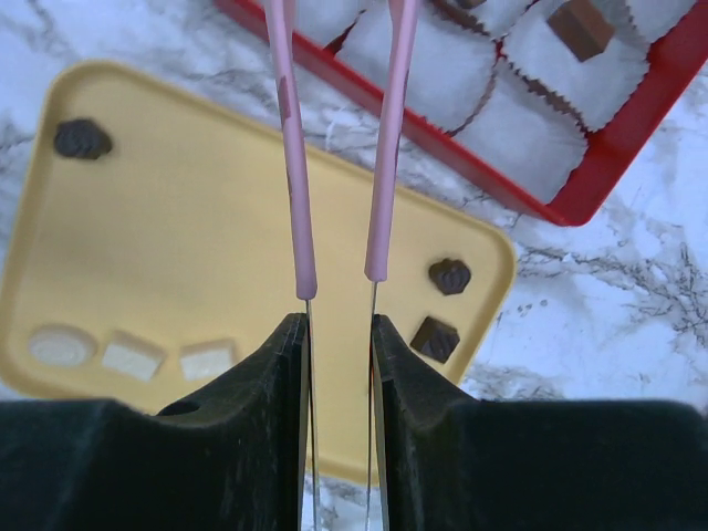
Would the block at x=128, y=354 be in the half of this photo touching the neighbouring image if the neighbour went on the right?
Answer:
no
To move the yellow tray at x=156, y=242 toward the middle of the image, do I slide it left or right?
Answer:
right
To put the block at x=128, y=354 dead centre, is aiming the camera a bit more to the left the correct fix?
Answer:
yes
